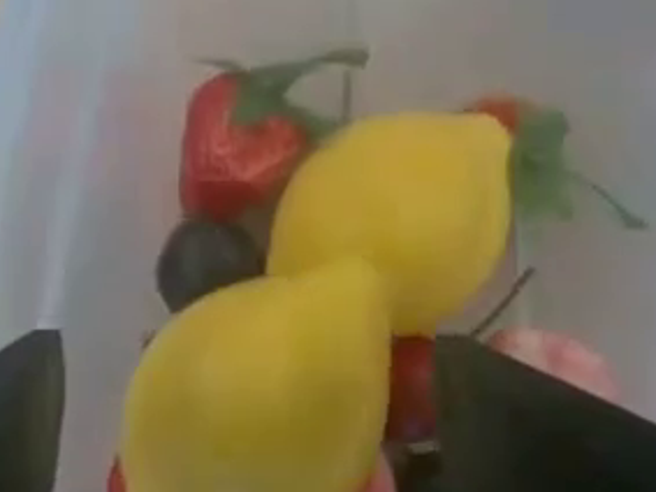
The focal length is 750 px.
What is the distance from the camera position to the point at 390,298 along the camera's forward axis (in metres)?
0.121

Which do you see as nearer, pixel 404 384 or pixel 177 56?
pixel 404 384

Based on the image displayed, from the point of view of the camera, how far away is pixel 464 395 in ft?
0.324

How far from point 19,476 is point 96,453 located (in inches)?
2.28

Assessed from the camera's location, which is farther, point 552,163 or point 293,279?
point 552,163

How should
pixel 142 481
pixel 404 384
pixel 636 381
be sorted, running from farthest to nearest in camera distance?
1. pixel 636 381
2. pixel 404 384
3. pixel 142 481

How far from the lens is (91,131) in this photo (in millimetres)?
164

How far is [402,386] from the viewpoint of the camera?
0.421ft

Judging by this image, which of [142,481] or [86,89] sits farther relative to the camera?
[86,89]

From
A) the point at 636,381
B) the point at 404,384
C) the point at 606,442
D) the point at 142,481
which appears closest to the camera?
the point at 606,442

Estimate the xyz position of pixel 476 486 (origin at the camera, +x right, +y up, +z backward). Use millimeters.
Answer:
(18, -30, -97)

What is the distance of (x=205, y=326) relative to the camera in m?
0.109

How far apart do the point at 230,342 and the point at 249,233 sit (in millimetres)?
41

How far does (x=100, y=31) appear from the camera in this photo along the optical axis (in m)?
0.172

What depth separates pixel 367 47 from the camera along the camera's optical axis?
6.78 inches

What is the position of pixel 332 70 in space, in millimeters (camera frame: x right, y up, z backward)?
(0, 39, -170)

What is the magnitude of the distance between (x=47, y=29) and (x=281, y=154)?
0.075 metres

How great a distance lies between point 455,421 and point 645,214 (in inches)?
3.12

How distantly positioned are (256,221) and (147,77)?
5.1cm

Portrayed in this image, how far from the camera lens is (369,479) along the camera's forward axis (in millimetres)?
115

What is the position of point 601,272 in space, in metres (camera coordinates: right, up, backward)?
(0.051, -0.005, -0.158)

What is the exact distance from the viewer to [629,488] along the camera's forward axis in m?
0.070

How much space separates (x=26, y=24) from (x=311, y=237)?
98mm
